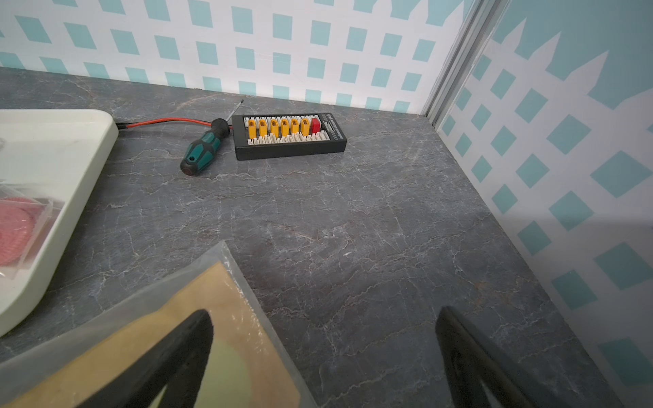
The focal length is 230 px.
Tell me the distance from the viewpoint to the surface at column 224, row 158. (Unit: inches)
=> About 11.0 in.
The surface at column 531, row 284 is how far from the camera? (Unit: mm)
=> About 232 mm.
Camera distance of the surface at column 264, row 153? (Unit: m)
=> About 0.286 m.
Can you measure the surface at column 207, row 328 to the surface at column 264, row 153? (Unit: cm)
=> About 21.7 cm.
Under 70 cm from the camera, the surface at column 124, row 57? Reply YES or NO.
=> YES.
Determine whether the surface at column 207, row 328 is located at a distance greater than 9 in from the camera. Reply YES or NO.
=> NO.
